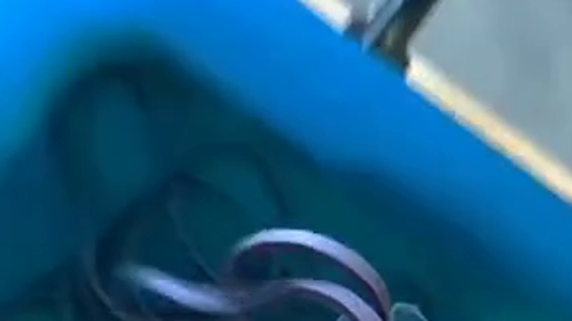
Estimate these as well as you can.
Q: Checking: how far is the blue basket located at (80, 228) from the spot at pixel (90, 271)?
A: That's roughly 0.5 inches.
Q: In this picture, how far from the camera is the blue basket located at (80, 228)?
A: Its depth is about 7.2 inches.
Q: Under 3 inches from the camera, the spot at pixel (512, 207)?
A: nope
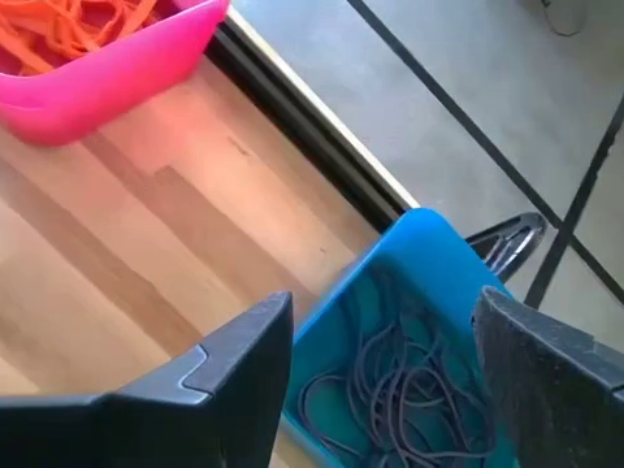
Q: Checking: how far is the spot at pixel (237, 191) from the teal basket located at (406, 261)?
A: That's roughly 4.3 inches.
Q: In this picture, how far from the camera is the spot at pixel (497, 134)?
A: Its depth is about 68.9 inches.
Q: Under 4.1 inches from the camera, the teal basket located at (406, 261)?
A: nope
